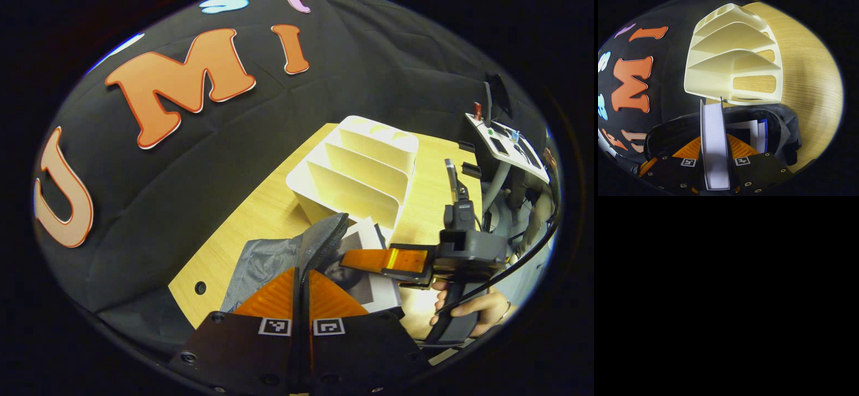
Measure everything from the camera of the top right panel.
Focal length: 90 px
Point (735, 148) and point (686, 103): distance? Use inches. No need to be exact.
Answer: About 21 inches.
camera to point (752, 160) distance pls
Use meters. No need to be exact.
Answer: About 0.06 meters from the camera.
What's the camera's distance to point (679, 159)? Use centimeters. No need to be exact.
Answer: It's about 5 centimeters away.
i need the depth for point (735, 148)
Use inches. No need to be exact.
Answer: Its depth is about 4 inches.
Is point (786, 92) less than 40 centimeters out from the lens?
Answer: Yes.
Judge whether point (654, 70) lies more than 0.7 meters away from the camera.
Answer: No.
